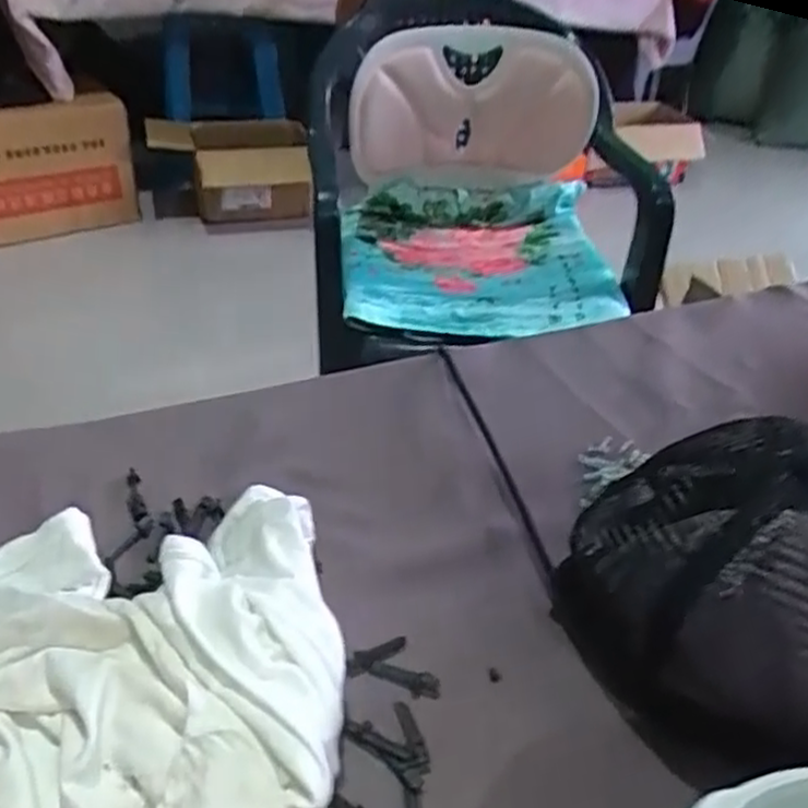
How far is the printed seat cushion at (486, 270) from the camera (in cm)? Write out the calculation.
Edge pixels: (342, 283), (621, 287)
Physical size ≈ 38.7 cm
Size in pixels = √((621 - 342)² + (287 - 283)²) = 279 px
Focal length ≈ 800 px
Distance from the camera = focal length · physical size / size in pixels = 800 · 38.7 / 279 = 111.0 cm
